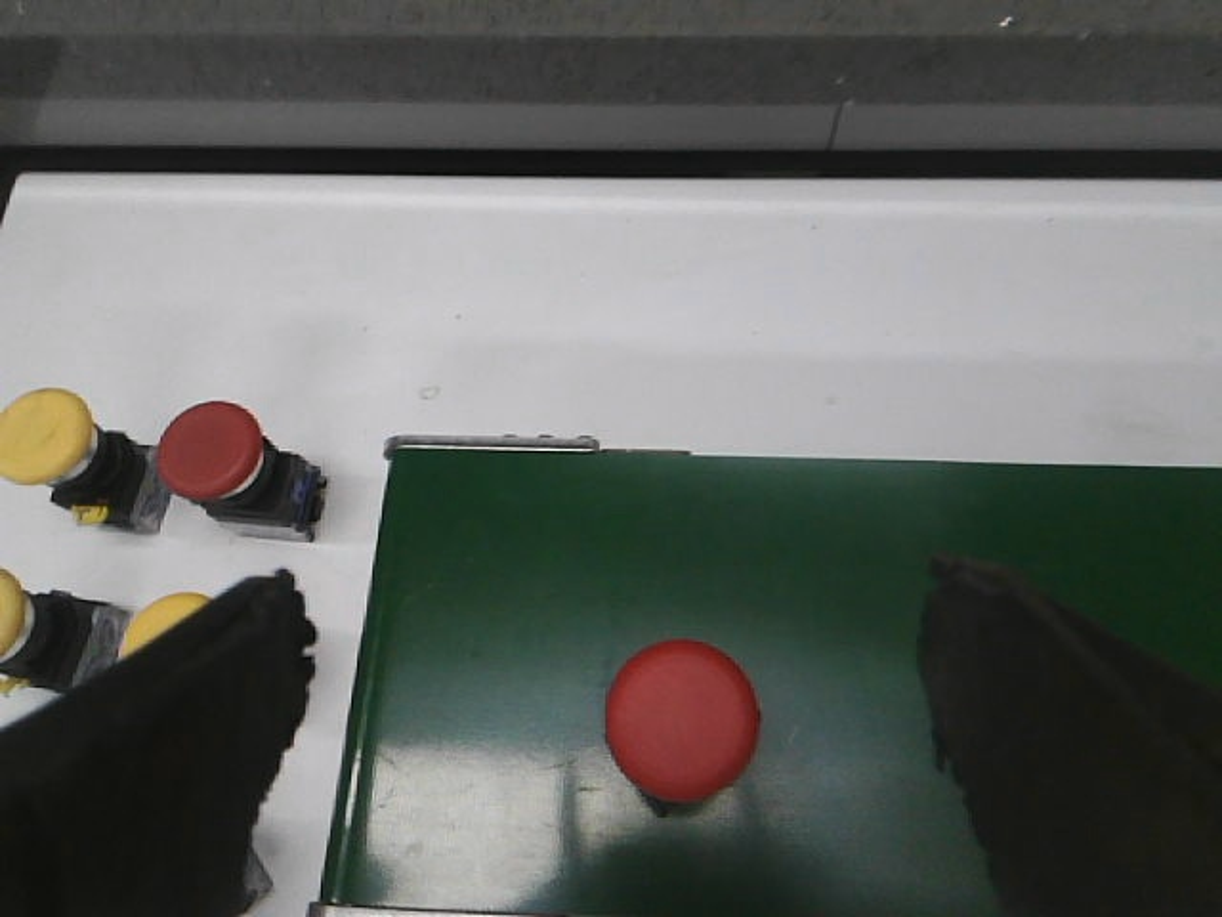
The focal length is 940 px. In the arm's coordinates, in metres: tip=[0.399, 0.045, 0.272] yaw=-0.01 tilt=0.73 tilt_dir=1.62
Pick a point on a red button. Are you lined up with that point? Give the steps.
Red button: at (680, 698)
Where the gripper would land if lowered vertically: (618, 744)
Gap right in the picture ≈ 0.017 m
Gap up in the picture ≈ 0.012 m
Picture right, in the arm's axes = (cos(yaw), sin(yaw)) = (cos(-0.01), sin(-0.01)) = (1.000, -0.010)
Picture up, in the arm's axes = (-sin(yaw), cos(yaw)) = (0.010, 1.000)
Move = gap right × picture right + gap up × picture up = 0.017 × (1.000, -0.010) + 0.012 × (0.010, 1.000) = (0.017, 0.012) m
Goal = tip + move = (0.399, 0.045) + (0.017, 0.012) = (0.416, 0.057) m
Length of the move = √(0.017² + 0.012²) = 0.021 m
Lined up (within 0.02 m)? 0.021 ≥ 0.02, so no
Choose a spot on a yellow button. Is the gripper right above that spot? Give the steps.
Yellow button: at (48, 421)
Where the gripper would land if lowered vertically: (618, 744)
Gap right in the picture ≈ -0.209 m
Gap up in the picture ≈ 0.109 m
Picture right, in the arm's axes = (cos(yaw), sin(yaw)) = (cos(-0.01), sin(-0.01)) = (1.000, -0.010)
Picture up, in the arm's axes = (-sin(yaw), cos(yaw)) = (0.010, 1.000)
Move = gap right × picture right + gap up × picture up = -0.209 × (1.000, -0.010) + 0.109 × (0.010, 1.000) = (-0.208, 0.111) m
Goal = tip + move = (0.399, 0.045) + (-0.208, 0.111) = (0.191, 0.156) m
Length of the move = √((-0.208)² + 0.111²) = 0.236 m
Lined up (within 0.02 m)? 0.236 ≥ 0.02, so no
